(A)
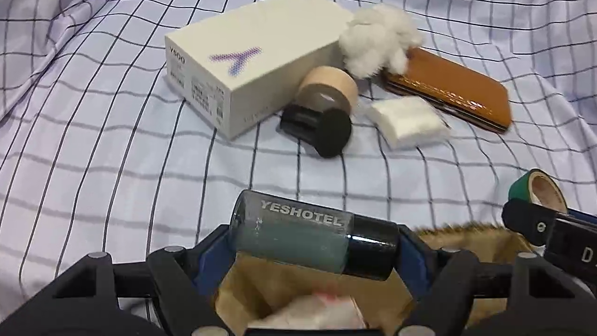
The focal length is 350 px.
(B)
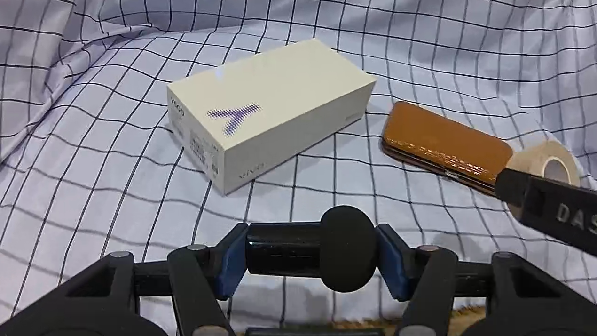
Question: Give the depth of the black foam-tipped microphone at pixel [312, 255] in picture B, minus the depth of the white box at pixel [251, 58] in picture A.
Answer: -130mm

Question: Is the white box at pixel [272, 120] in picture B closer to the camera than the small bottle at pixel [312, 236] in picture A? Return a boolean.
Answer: false

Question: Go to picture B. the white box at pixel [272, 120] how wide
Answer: 103mm

